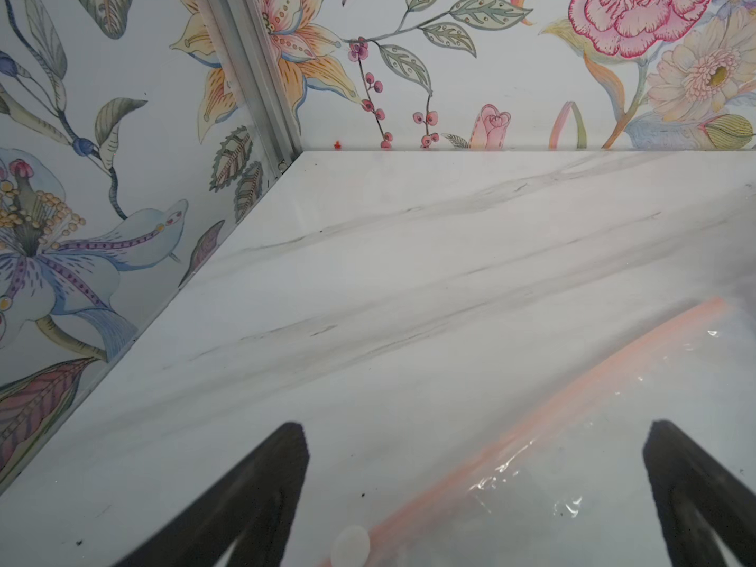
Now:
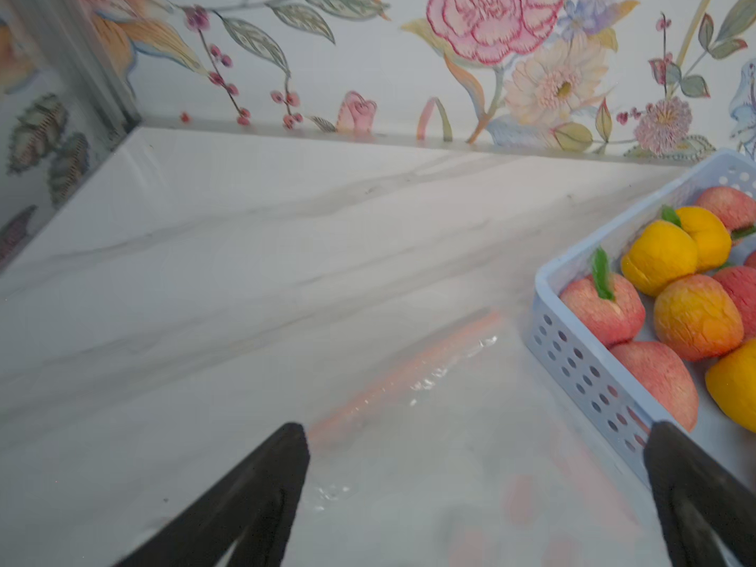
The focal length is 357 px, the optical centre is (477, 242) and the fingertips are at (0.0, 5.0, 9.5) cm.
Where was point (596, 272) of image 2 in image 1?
out of view
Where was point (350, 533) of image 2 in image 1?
out of view
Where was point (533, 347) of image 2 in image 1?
out of view
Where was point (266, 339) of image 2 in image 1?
[444, 325]
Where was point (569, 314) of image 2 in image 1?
out of view
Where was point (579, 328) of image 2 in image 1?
out of view
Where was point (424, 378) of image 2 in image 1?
[644, 372]
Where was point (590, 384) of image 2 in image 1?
out of view
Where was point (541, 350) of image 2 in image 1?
out of view
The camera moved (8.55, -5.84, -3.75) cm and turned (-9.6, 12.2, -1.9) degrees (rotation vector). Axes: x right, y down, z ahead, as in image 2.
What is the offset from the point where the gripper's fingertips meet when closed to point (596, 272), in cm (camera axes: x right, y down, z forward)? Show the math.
Same point in image 1: out of view, so can't triangulate
Depth ≈ 28.0 cm
Right of the camera ≈ 9.3 cm
Down from the camera ≈ 2.2 cm
Offset = (right, down, depth) − fingertips = (9.3, 2.2, 28.0) − (0.0, 5.0, 9.5) = (9.3, -2.8, 18.5) cm
Between the fingers? no
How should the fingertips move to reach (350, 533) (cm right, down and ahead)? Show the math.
Same point in image 1: out of view, so can't triangulate
Depth ≈ 20.6 cm
Right of the camera ≈ -7.4 cm
Down from the camera ≈ 15.8 cm
Offset = (right, down, depth) − fingertips = (-7.4, 15.8, 20.6) − (0.0, 5.0, 9.5) = (-7.4, 10.8, 11.1) cm
Between the fingers? no
